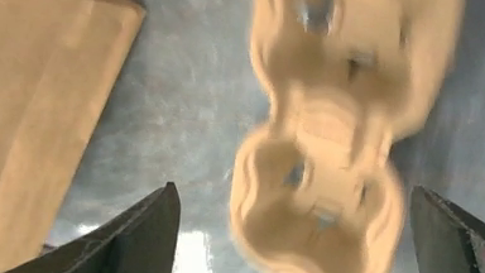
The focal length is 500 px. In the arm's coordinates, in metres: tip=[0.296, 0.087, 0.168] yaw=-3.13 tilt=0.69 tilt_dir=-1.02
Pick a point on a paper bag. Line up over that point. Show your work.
Paper bag: at (15, 41)
Going straight down, the gripper lands at: (385, 110)
Offset right in the picture ~ -0.181 m
Offset up in the picture ~ 0.036 m
Picture right, in the arm's axes = (cos(yaw), sin(yaw)) = (cos(-3.13), sin(-3.13)) = (-1.000, -0.012)
Picture up, in the arm's axes = (-sin(yaw), cos(yaw)) = (0.012, -1.000)
Move = offset right * picture right + offset up * picture up = -0.181 * (-1.000, -0.012) + 0.036 * (0.012, -1.000) = (0.181, -0.034) m
Target = tip + move = (0.296, 0.087) + (0.181, -0.034) = (0.477, 0.053) m
Length of the move = sqrt(0.181**2 + (-0.034)**2) = 0.184 m
Already lined up (within 0.02 m)? 0.184 >= 0.02, so no
